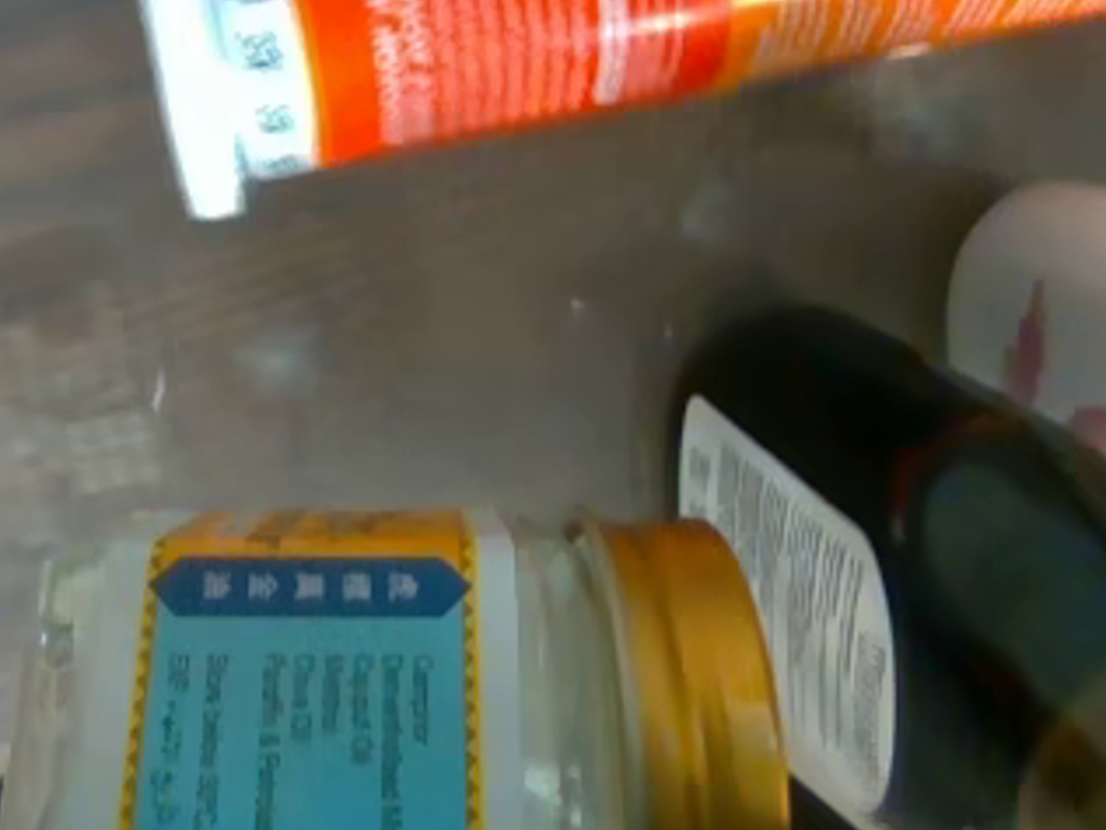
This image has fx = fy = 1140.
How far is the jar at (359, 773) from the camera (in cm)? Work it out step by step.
Real span ≈ 4.9 cm
Edges: (12, 773), (785, 773)
Span in pixels = 785 - 12 = 773 px
Distance = focal length * real span / span in pixels = 1140 * 4.9 / 773 = 7.2 cm
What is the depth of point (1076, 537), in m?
0.113
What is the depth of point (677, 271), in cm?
17.3
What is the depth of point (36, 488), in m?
0.167
